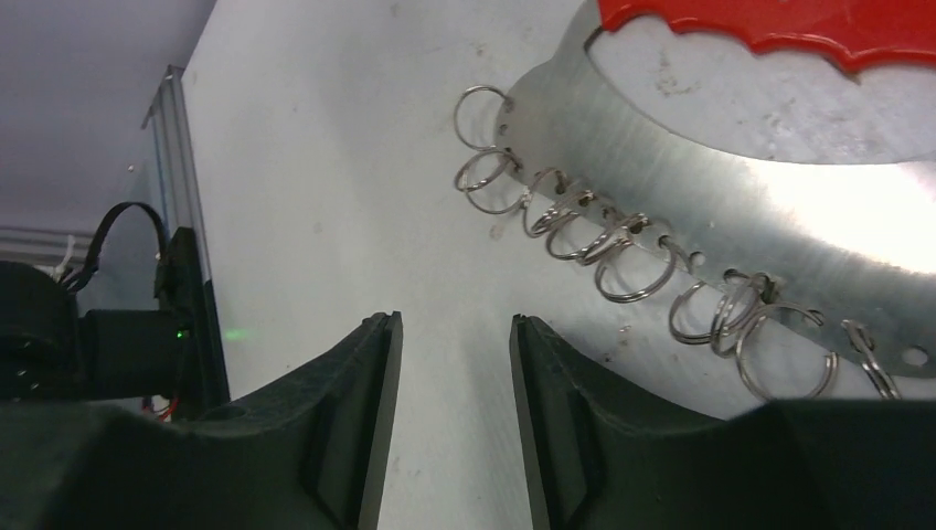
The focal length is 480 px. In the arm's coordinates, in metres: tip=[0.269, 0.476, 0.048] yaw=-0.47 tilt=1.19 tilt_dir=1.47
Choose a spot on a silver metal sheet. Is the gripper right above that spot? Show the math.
Silver metal sheet: at (823, 225)
Going straight down, the gripper lands at: (513, 326)
Offset right in the image: about 0.093 m
Offset up in the image: about 0.022 m
Image right, in the arm's axes = (cos(yaw), sin(yaw)) = (cos(-0.47), sin(-0.47)) = (0.892, -0.453)
Image up, in the arm's axes = (-sin(yaw), cos(yaw)) = (0.453, 0.892)
Move = offset right * image right + offset up * image up = 0.093 * (0.892, -0.453) + 0.022 * (0.453, 0.892) = (0.093, -0.023) m
New position = tip + move = (0.269, 0.476) + (0.093, -0.023) = (0.362, 0.453) m
Distance to move = sqrt(0.093^2 + (-0.023)^2) = 0.096 m
Lined up (within 0.02 m)? 0.096 >= 0.02, so no
